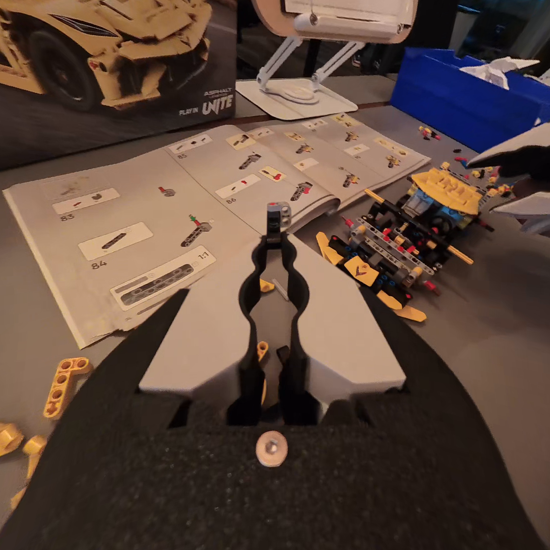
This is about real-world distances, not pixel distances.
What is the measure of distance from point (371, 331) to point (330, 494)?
43 millimetres

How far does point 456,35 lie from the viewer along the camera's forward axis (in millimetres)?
3900

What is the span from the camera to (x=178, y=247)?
0.771ft

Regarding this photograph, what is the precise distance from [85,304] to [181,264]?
7.1 centimetres

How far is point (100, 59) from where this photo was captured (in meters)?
0.257

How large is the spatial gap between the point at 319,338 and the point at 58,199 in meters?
0.286

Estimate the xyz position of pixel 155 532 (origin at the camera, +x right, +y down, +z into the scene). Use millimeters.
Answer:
(-18, 38, 43)

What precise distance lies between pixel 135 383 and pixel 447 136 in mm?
678

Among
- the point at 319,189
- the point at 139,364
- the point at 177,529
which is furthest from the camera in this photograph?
the point at 319,189

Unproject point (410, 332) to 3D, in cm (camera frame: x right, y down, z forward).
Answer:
(4.0, 1.7, 7.9)

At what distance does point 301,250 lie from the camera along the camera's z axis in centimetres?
11.6

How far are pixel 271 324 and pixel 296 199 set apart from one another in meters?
0.134

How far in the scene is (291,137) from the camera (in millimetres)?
397

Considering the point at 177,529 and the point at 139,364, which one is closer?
the point at 177,529

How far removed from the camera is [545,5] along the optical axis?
171.82 inches

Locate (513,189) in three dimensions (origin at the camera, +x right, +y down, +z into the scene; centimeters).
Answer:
(24.2, -8.7, 26.5)

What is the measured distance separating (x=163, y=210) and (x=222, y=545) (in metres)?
0.261

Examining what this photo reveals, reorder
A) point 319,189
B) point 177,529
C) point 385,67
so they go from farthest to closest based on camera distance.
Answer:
point 385,67 > point 319,189 > point 177,529

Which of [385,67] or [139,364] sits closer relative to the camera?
[139,364]

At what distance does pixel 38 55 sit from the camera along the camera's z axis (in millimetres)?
226

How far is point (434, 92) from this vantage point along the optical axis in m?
0.517

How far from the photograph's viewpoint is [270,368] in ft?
0.626
